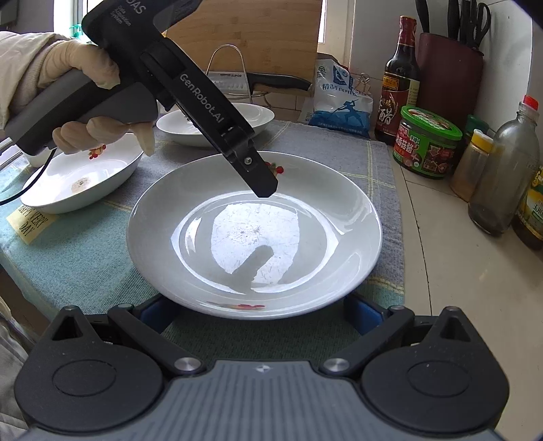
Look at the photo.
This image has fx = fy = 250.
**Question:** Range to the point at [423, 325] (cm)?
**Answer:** About 7.5 cm.

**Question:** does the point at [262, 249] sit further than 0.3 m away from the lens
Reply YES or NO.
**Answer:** NO.

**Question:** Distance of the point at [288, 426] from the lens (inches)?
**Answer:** About 1.5 in.

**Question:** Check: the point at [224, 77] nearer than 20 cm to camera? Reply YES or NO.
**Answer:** NO.

